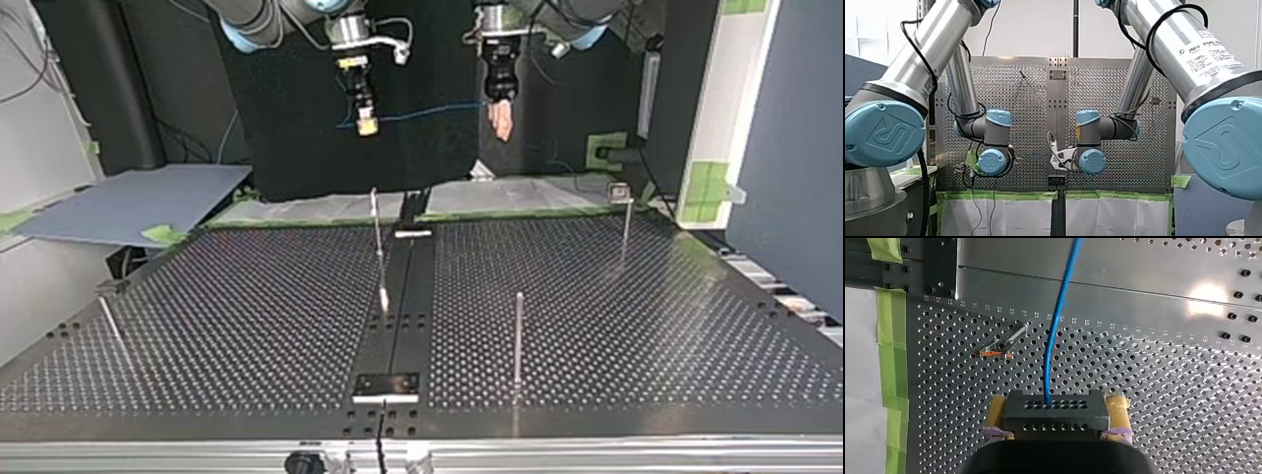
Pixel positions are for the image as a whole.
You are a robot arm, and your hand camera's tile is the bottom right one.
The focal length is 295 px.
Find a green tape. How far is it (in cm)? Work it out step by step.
Location: (891, 360)
Endpoints: (881, 380), (907, 380)
Size in pixels = 907 - 881 = 26 px
Real size ≈ 4.8 cm
Distance from the camera = focal length × real size / size in pixels = 295 × 4.8 / 26 = 54.5 cm
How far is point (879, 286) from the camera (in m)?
0.478
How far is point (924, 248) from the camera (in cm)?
45.2
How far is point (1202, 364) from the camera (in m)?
0.461
